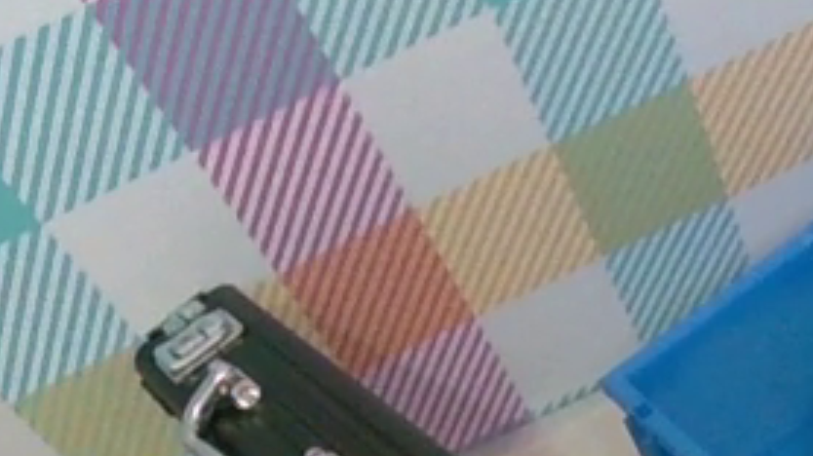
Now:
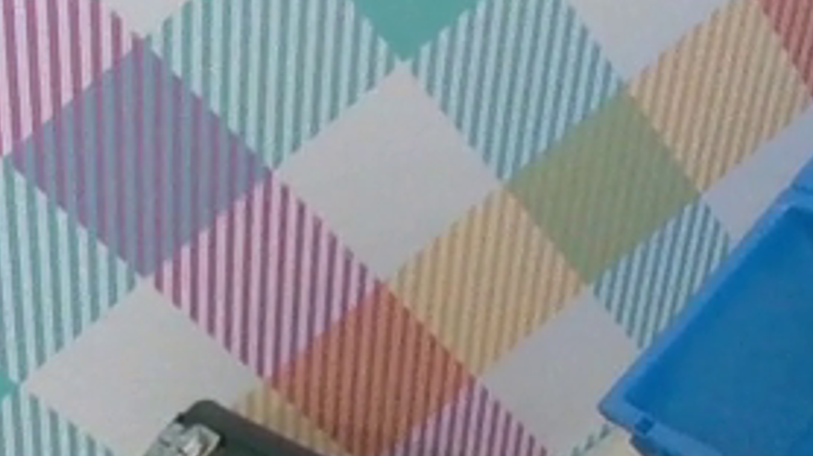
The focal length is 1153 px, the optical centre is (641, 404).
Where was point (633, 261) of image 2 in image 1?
[650, 244]
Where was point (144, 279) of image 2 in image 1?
[190, 152]
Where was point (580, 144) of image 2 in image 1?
[632, 125]
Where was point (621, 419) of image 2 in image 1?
[621, 398]
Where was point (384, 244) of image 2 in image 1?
[425, 173]
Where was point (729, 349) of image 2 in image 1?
[730, 355]
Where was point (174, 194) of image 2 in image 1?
[241, 79]
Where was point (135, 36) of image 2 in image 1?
out of view
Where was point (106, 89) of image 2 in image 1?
out of view
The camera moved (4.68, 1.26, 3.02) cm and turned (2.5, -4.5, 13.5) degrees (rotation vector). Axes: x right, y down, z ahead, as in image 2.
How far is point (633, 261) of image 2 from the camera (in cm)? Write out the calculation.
Match in image 1: (650, 244)
Lens distortion: small
Corrected for the turn = (650, 244) rotated by (-2.5, 4.5, -13.5) degrees = (708, 286)
Parallax in x = 708 − 633 = 75 px
Pixels from centre = 708 − 641 = 67 px
Depth = (focal length × move right − pixels from centre × move ahead) ÷ parallax = (1153 × 4.68 − 67 × 3.02) ÷ 75 = (5396.04 − 202.34) ÷ 75 = 5193.7 ÷ 75 = 69.2 cm
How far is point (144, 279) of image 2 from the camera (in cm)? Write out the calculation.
Match in image 1: (190, 152)
Lens distortion: small
Corrected for the turn = (190, 152) rotated by (-2.5, 4.5, -13.5) degrees = (255, 308)
Parallax in x = 255 − 144 = 111 px
Pixels from centre = 255 − 641 = -386 px
Depth = (focal length × move right − pixels from centre × move ahead) ÷ parallax = (1153 × 4.68 − (-386) × 3.02) ÷ 111 = (5396.04 − (-1165.72)) ÷ 111 = 6561.76 ÷ 111 = 59.1 cm
